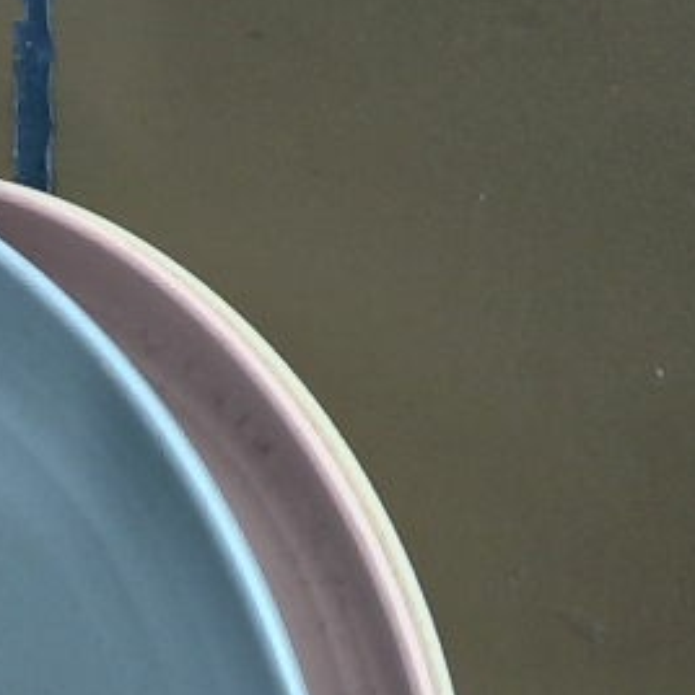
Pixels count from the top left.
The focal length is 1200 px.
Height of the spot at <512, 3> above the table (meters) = 0.00
